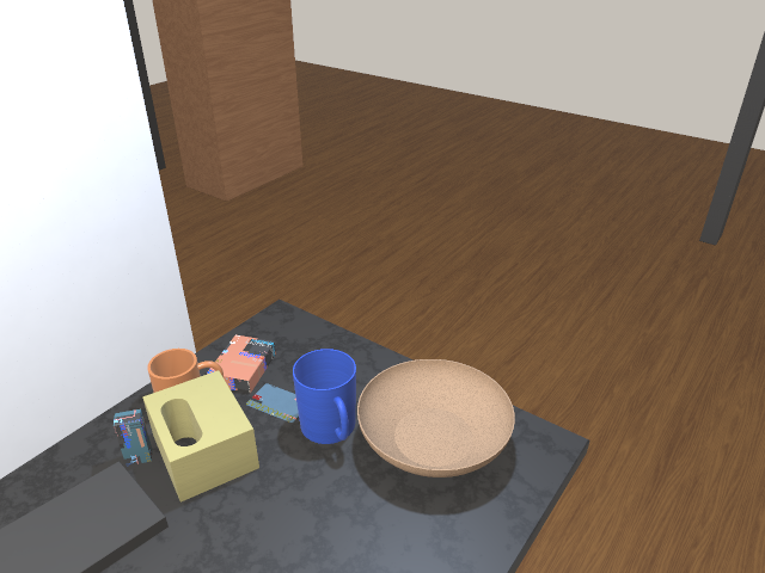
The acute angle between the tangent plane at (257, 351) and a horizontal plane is 1 deg.
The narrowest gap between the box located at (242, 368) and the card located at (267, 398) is 0.008 metres.
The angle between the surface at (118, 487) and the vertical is 90 deg.
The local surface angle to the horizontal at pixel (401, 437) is 2 deg.
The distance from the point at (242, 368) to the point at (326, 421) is 0.199 metres.
